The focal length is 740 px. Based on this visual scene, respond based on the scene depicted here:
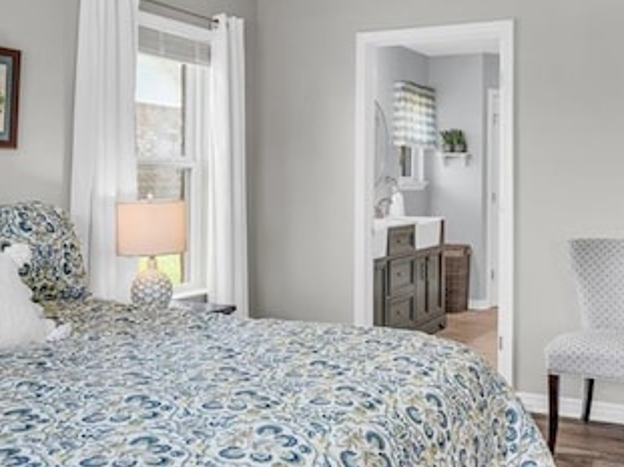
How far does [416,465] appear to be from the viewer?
173 centimetres

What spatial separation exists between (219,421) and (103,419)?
0.79 ft

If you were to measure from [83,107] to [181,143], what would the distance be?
0.90 metres

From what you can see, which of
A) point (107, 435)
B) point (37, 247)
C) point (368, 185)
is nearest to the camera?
point (107, 435)

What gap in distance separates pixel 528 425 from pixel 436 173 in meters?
5.21

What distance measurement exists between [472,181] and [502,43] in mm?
3174

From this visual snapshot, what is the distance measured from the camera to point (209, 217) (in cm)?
450

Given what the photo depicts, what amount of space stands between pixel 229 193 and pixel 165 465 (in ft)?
10.5

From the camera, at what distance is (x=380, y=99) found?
6566mm

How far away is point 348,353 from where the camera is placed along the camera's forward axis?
215 cm

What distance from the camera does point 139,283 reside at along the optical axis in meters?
3.63

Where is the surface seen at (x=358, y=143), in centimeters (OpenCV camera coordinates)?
(30, -57, 463)

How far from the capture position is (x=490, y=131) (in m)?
7.20

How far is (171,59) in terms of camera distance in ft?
13.8

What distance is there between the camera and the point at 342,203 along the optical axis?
4707 mm

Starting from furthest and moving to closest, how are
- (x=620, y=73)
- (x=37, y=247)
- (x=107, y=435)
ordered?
1. (x=620, y=73)
2. (x=37, y=247)
3. (x=107, y=435)

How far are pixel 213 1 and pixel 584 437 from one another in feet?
10.7

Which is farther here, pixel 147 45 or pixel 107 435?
pixel 147 45

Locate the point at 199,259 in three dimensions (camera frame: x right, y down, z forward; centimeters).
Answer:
(-67, 15, 457)

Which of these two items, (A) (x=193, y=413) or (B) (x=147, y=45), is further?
(B) (x=147, y=45)

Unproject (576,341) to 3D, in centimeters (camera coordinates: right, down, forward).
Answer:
(130, 53, 355)

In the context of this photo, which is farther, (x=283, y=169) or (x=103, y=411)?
(x=283, y=169)

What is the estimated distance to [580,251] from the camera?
3766 mm
